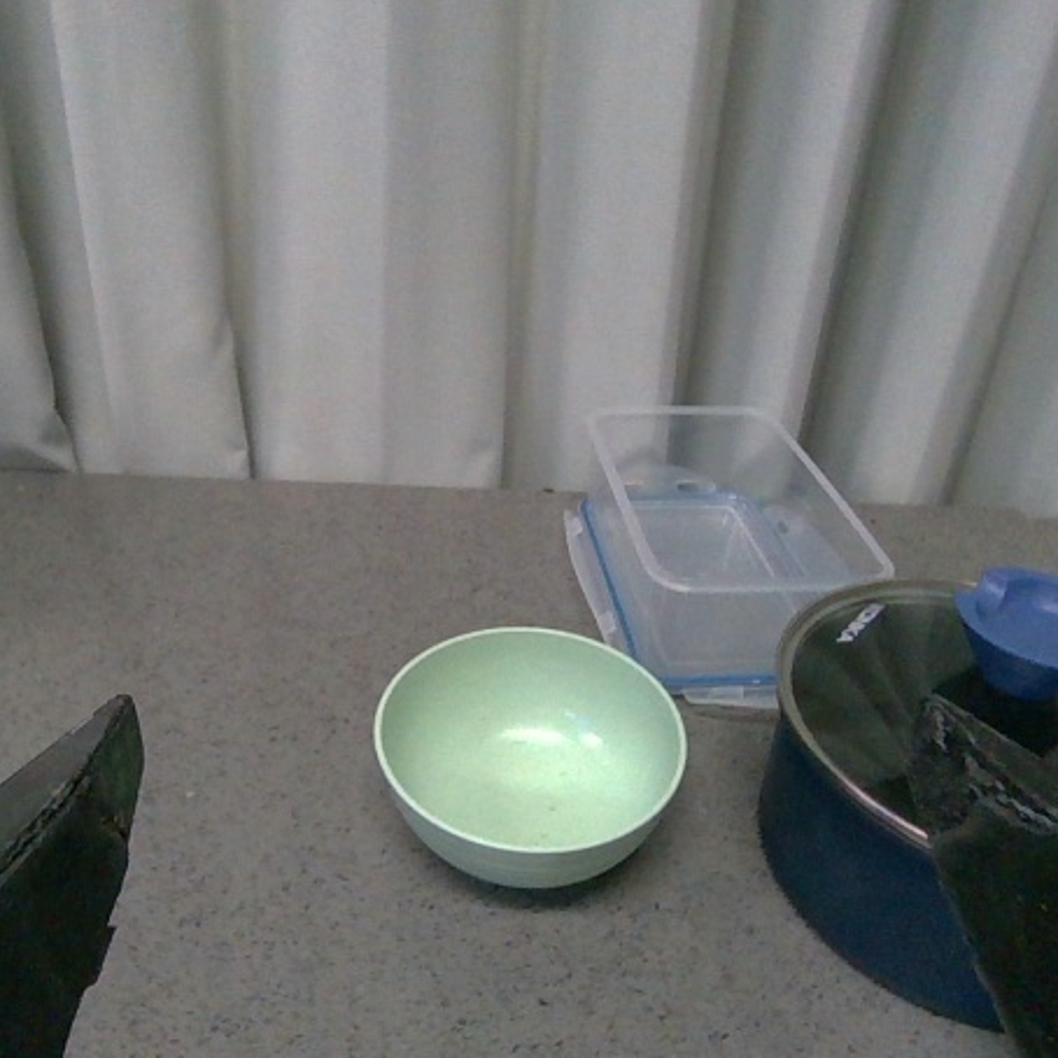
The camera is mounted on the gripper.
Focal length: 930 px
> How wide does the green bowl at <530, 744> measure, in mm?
130 mm
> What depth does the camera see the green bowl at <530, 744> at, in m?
0.459 m
